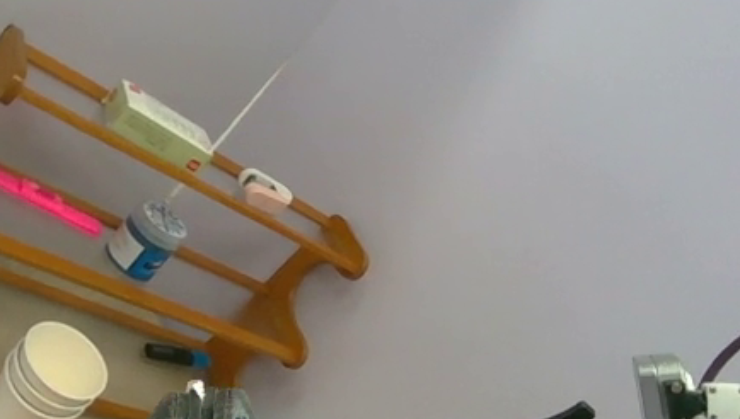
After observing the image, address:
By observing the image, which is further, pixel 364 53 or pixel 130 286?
pixel 364 53

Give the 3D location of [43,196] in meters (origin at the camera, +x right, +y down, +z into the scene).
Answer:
(-0.350, -0.016, 0.747)

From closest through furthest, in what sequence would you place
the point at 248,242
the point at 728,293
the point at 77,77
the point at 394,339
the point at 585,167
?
the point at 77,77 → the point at 728,293 → the point at 585,167 → the point at 394,339 → the point at 248,242

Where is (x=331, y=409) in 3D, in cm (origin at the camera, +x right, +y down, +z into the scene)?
(-5.3, 27.0, 97.5)

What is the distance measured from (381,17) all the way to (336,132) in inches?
6.09

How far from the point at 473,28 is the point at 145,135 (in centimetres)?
43.0

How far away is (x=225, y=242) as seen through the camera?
100.7 centimetres

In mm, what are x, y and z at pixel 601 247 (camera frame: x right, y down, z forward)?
(248, 45, 856)

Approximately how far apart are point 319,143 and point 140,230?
32.3 centimetres

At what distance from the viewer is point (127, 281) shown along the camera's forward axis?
2.504 feet

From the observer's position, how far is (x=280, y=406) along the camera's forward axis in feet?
3.313

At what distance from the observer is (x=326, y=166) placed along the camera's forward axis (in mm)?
1006

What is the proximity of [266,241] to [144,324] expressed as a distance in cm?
20.6

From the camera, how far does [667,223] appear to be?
83.1 cm

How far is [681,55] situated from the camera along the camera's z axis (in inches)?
33.04

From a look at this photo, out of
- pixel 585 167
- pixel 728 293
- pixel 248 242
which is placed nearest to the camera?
pixel 728 293

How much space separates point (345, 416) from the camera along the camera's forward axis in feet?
3.171

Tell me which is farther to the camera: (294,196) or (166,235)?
(294,196)

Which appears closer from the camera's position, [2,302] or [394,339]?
[2,302]

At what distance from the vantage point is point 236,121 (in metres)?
1.065

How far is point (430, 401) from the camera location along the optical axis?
92.1 cm

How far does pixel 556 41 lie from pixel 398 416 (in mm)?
484

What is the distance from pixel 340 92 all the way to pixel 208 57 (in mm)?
186
